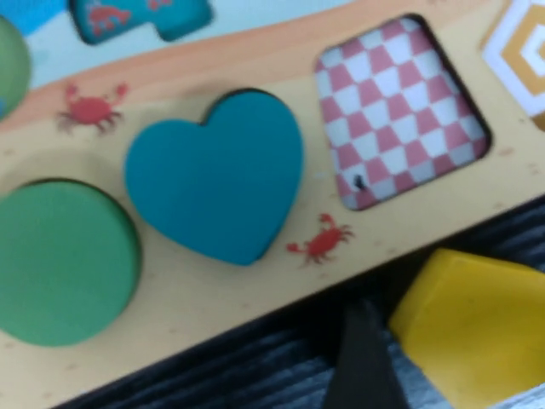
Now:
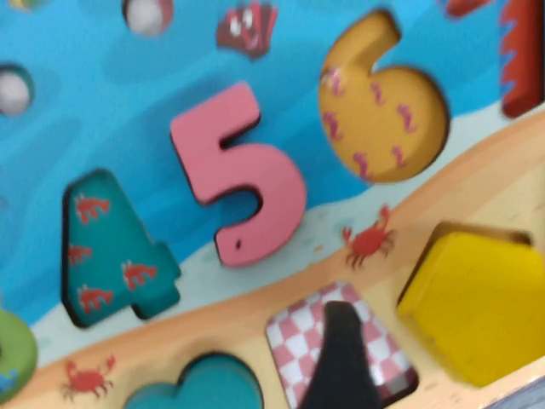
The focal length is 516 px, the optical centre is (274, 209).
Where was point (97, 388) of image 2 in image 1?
[101, 121]
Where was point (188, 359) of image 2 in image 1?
[217, 94]
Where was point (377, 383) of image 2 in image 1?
[439, 151]
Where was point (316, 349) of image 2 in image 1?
[369, 107]
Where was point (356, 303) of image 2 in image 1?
[423, 54]
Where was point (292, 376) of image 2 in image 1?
[338, 137]
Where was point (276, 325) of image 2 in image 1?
[324, 73]
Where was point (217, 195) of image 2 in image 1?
out of view
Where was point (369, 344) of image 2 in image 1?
[433, 105]
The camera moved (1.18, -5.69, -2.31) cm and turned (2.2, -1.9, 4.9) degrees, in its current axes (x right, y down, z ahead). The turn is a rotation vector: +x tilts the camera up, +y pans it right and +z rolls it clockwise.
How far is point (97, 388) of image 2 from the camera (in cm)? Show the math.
Match in image 1: (101, 121)
Lens distortion: small
With the camera's turn undone = (101, 121) rotated by (-2.2, 1.9, -4.9) degrees = (115, 156)
Disparity in y = 156 − 388 = -232 px
Pixels from centre = 156 − 209 = -53 px
Depth = (focal length × move down − pixels from centre × move ahead) / disparity = (516 × (-5.69) − (-53) × (-2.31)) / (-232) = (-2936.04 − 122.43) / (-232) = -3058.47 / (-232) = 13.2 cm
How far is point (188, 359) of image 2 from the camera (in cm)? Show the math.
Match in image 1: (217, 94)
Lens distortion: small
With the camera's turn undone = (217, 94) rotated by (-2.2, 1.9, -4.9) degrees = (226, 119)
Disparity in y = 119 − 359 = -240 px
Pixels from centre = 119 − 209 = -90 px
Depth = (focal length × move down − pixels from centre × move ahead) / disparity = (516 × (-5.69) − (-90) × (-2.31)) / (-240) = (-2936.04 − 207.9) / (-240) = -3143.94 / (-240) = 13.1 cm
